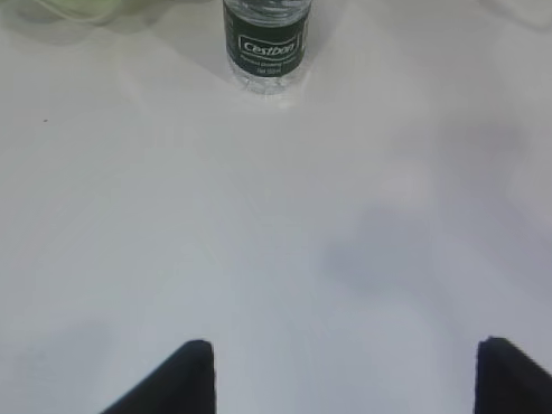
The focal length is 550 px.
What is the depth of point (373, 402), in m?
0.360
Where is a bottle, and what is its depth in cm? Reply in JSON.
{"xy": [264, 13], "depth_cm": 35.3}
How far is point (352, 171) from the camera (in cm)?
41.8
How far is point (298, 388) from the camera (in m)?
0.356
